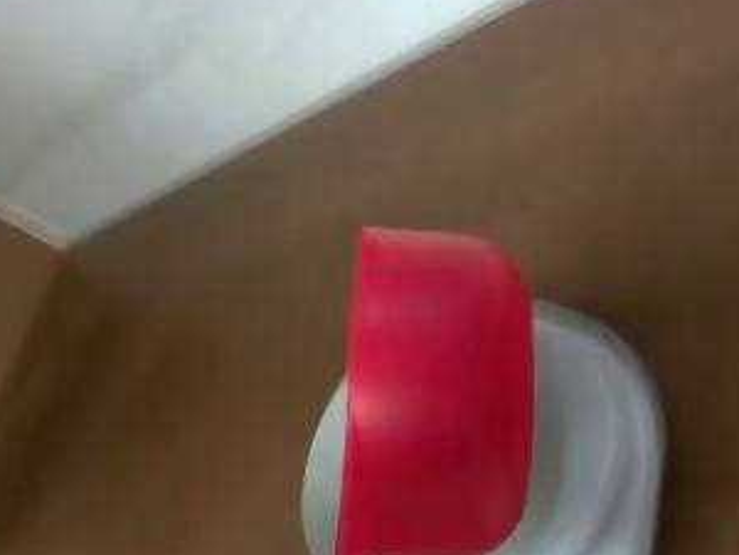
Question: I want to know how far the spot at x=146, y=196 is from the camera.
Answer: 0.962 metres

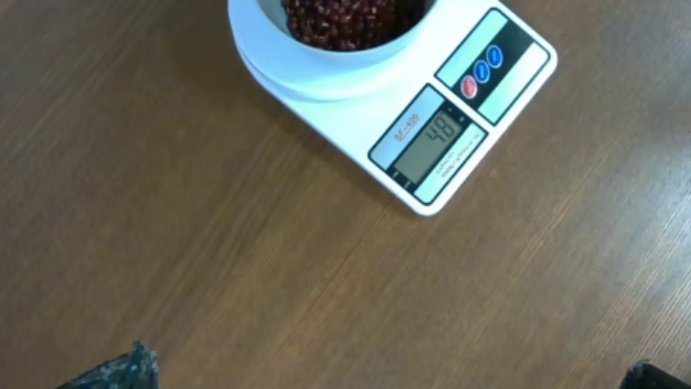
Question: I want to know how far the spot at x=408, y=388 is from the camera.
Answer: 0.329 metres

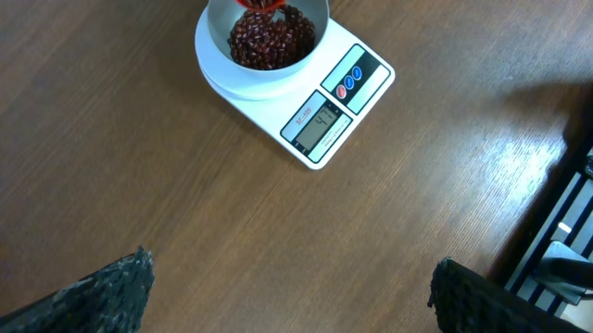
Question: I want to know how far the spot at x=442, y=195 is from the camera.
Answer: 0.344 metres

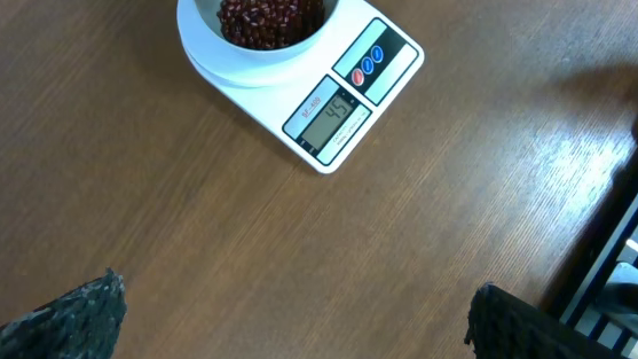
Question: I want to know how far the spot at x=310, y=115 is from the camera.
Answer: 0.339 metres

